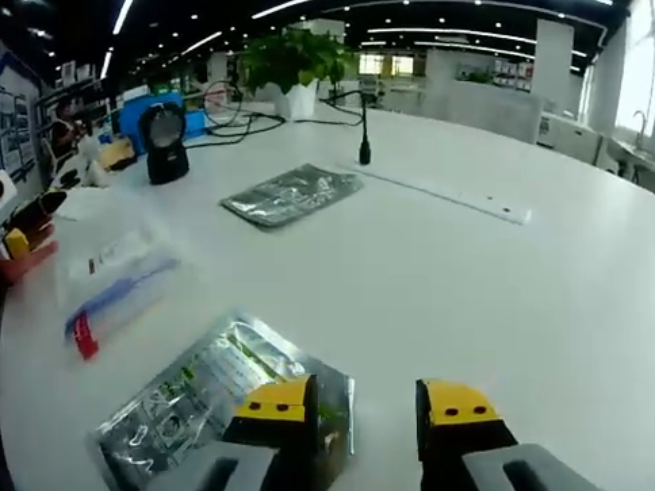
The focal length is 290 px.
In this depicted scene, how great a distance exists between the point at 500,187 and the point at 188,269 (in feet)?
1.356

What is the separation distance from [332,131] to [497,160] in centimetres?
38.7

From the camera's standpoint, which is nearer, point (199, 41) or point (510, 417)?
point (510, 417)

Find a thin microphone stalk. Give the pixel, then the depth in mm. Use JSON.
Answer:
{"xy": [364, 145], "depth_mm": 418}

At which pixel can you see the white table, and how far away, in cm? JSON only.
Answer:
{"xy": [525, 302], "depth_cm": 18.0}

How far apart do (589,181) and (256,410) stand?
693 millimetres

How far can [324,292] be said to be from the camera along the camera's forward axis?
20.9 cm

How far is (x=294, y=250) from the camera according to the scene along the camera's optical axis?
25.4cm

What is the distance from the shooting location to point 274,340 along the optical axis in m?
0.174

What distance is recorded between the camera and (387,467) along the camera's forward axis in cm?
10.4

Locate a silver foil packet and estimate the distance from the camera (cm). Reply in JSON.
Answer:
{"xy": [194, 398], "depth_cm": 13.4}

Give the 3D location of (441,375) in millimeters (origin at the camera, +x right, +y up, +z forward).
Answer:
(63, -76, 144)

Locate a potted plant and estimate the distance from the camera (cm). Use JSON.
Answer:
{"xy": [282, 62], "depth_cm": 71.7}

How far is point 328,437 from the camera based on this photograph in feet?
0.364

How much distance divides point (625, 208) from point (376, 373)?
55.9cm

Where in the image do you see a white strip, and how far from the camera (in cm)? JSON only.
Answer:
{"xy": [451, 196], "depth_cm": 33.5}

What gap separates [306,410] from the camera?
0.079 meters

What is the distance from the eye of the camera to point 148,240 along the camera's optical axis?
0.278 metres

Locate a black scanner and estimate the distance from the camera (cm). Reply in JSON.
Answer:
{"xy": [167, 141], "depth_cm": 40.9}

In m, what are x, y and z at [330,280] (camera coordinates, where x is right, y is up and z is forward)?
(0.002, -0.027, 0.220)

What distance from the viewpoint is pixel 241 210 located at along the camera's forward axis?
0.320 meters

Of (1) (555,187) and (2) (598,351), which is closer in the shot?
(2) (598,351)

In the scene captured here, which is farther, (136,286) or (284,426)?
(136,286)
